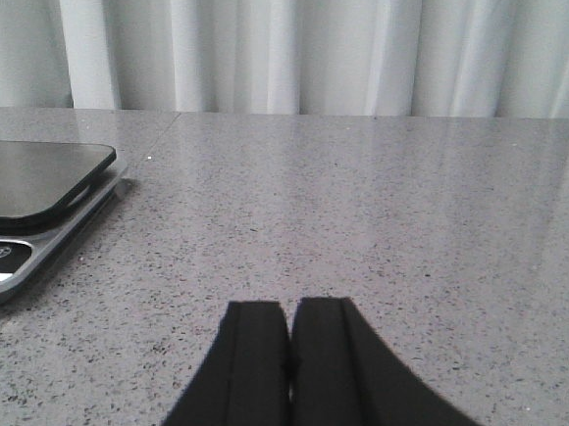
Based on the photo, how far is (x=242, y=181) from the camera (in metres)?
0.453

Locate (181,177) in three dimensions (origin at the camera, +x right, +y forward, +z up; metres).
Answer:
(-0.097, 0.456, 0.034)

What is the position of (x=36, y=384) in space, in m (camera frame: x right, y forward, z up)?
(-0.113, 0.222, -0.078)

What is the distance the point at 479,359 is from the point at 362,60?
0.529 meters

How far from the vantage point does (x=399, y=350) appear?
0.249 metres

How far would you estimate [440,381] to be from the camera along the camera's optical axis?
0.231 metres

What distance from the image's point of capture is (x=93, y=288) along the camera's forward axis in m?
0.291

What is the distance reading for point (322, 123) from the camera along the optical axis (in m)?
0.650

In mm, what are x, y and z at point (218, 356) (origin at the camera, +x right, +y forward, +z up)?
(-12, 85, -25)

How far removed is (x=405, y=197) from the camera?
0.429 m

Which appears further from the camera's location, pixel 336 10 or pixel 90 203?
pixel 336 10

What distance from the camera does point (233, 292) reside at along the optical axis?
29.1cm

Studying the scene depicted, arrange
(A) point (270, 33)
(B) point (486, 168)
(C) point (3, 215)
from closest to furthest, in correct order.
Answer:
(C) point (3, 215) → (B) point (486, 168) → (A) point (270, 33)

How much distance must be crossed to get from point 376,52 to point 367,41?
20 millimetres

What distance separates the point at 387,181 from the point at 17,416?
1.155 feet

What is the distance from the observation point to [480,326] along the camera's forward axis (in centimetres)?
26.9

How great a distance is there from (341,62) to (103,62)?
332mm

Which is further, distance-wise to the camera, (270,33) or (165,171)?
(270,33)

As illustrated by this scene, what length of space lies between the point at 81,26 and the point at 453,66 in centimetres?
51.6

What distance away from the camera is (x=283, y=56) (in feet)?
2.180

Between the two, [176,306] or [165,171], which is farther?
[165,171]

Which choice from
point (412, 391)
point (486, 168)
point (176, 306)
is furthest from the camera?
point (486, 168)

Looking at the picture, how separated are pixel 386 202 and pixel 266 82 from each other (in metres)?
0.349
